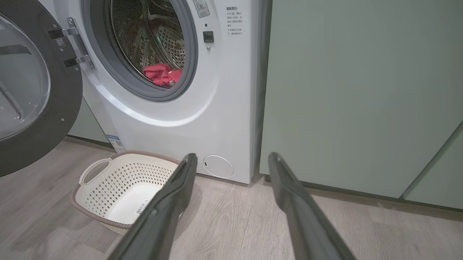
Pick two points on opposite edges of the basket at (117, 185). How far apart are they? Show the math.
Real size ~ 26.0 cm
Endpoints: (92, 218), (144, 152)
Size in pixels = sqrt((144 - 92)**2 + (218 - 152)**2) = 84 px
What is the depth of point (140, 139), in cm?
69.6
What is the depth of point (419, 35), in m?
0.295
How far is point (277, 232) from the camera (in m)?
0.555
